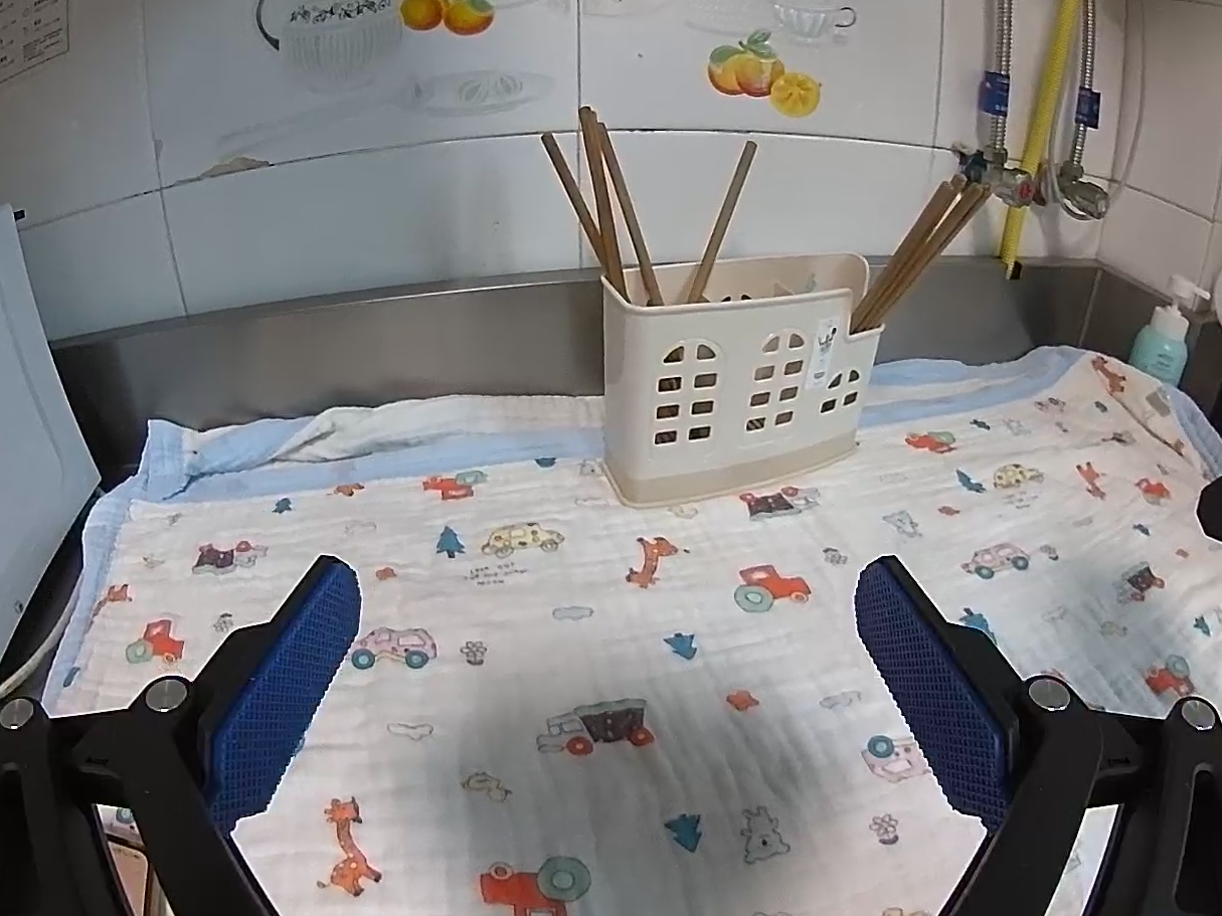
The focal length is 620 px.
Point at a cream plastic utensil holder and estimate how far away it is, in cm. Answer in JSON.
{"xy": [737, 392], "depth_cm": 37.6}
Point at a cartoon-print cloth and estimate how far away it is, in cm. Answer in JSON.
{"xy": [608, 764], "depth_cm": 24.3}
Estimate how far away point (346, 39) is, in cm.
35.6
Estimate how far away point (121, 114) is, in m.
0.329
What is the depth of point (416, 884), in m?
0.183
